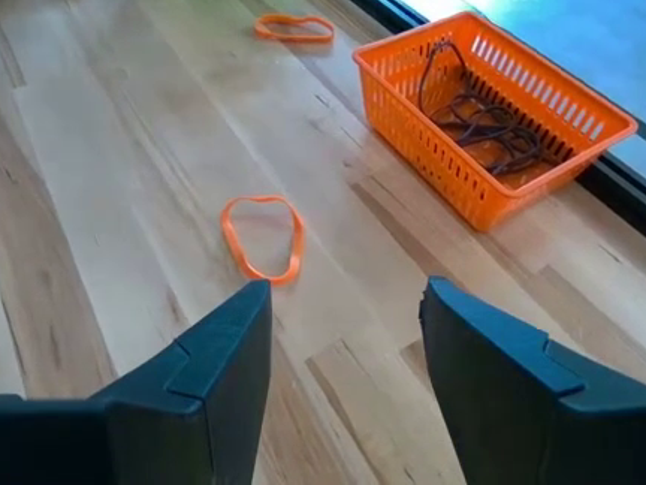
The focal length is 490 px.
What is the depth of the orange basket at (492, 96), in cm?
34.4
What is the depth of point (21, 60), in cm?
41.8
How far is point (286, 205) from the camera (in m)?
0.32
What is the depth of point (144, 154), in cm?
35.0
